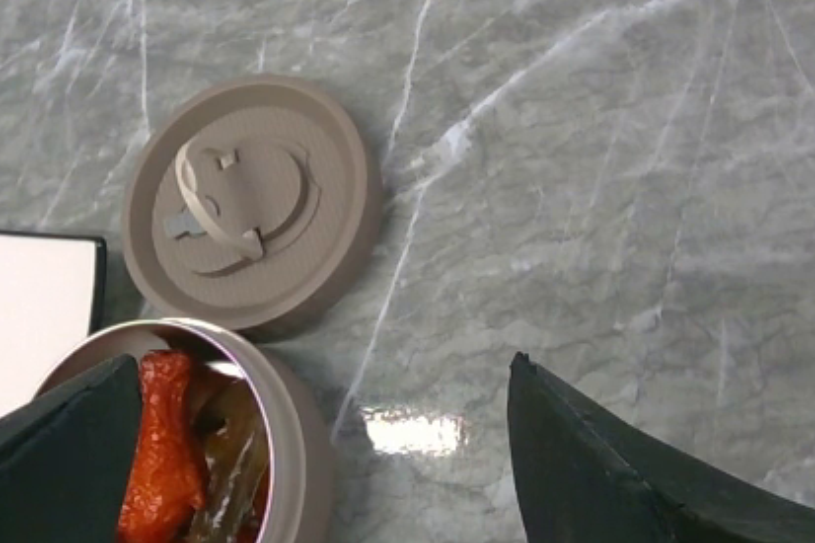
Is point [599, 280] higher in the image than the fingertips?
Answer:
Yes.
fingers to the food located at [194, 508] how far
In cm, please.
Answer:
Around 13.8 cm.
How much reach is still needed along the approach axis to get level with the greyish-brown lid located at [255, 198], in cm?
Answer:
Around 15.2 cm.
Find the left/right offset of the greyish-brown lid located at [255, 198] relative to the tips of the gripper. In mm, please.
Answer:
34 mm left.
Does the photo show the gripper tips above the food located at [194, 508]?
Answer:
Yes.
